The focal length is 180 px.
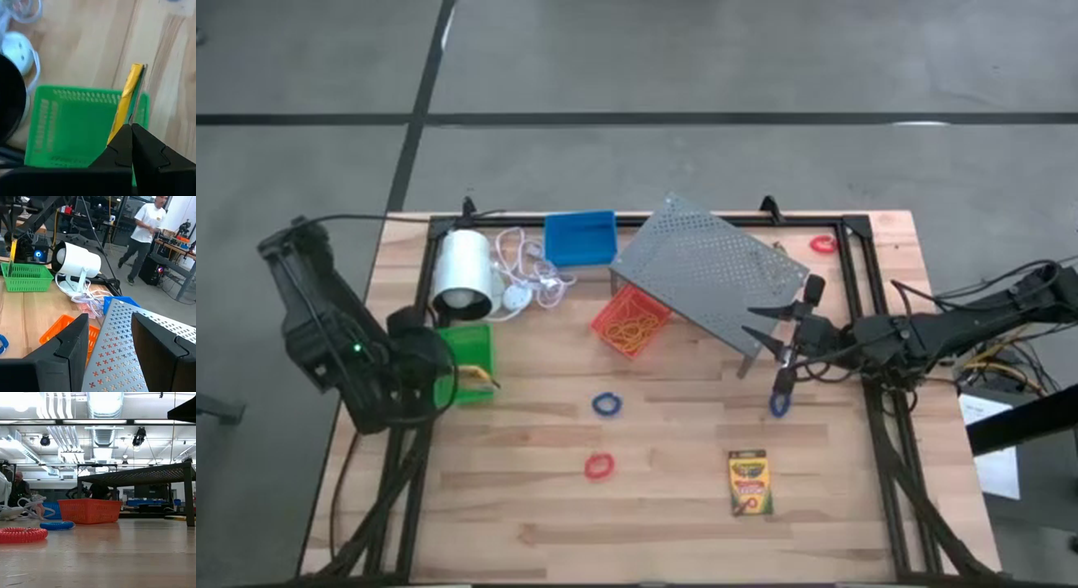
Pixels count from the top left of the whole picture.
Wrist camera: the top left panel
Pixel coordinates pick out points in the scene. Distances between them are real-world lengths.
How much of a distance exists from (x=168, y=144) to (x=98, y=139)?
0.107 metres

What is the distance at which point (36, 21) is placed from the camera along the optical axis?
32.5 cm

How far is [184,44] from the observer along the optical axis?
10.76 inches

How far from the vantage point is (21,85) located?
0.724 ft

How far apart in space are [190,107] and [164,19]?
0.495ft

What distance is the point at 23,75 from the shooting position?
0.313 m

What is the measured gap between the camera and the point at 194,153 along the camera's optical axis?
24.9 centimetres

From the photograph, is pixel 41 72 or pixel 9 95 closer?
pixel 9 95

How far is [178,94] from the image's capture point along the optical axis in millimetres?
265

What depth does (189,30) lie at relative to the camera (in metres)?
0.275

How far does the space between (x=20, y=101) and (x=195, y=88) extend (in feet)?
0.818

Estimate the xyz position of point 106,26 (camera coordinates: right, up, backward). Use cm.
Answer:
(1.6, 12.1, -30.1)

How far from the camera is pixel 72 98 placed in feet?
0.913

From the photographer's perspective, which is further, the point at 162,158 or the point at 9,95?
the point at 9,95

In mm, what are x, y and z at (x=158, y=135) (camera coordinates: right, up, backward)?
(92, -58, -262)

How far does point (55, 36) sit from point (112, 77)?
125 millimetres

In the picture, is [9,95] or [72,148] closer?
[9,95]

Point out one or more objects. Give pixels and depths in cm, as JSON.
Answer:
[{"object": "crayon box", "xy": [127, 100], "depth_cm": 11.5}]
